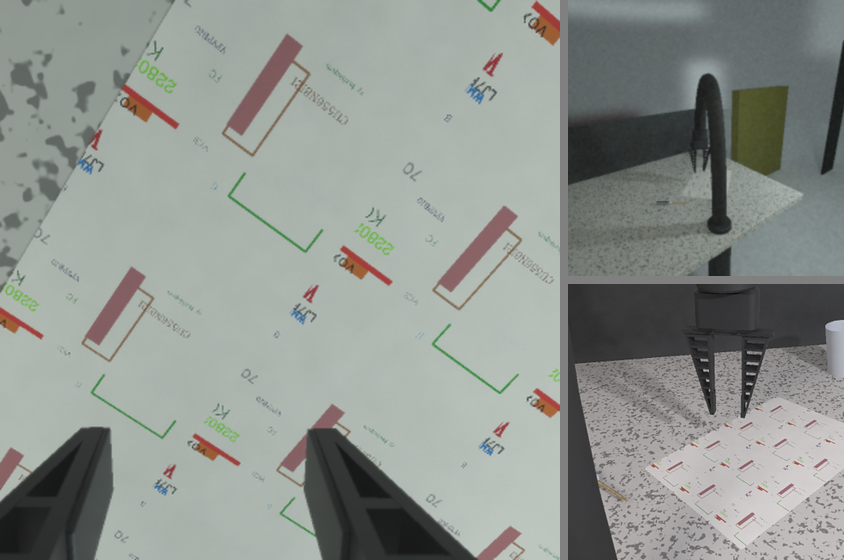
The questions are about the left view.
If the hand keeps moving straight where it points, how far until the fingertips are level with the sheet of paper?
About 0.064 meters, forward only.

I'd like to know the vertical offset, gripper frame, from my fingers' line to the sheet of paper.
Around 0.021 meters up, I think.

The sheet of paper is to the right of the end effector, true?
yes

